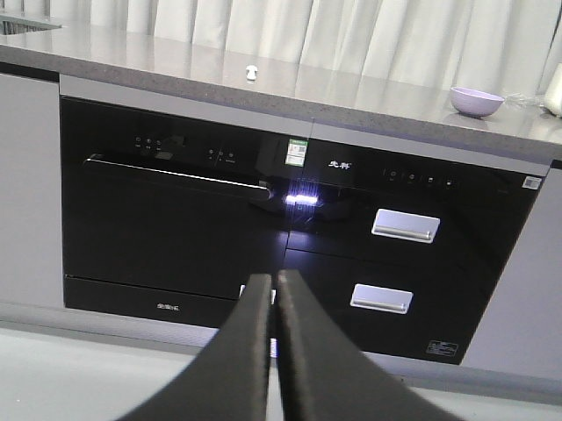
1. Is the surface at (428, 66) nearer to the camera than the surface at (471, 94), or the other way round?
the surface at (471, 94)
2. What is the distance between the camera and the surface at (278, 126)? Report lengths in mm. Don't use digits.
one thousand twenty-three millimetres
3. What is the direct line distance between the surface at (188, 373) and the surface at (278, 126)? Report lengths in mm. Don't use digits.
nine hundred seventy millimetres
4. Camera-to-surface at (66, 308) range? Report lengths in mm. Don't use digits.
one thousand two hundred fifty millimetres
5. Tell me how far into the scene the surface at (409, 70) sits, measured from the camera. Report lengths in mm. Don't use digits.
one thousand five hundred seventy-six millimetres
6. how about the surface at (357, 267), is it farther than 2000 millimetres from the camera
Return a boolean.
false
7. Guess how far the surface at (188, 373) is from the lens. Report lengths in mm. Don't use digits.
seventy-one millimetres
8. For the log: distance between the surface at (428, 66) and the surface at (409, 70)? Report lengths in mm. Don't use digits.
sixty-six millimetres
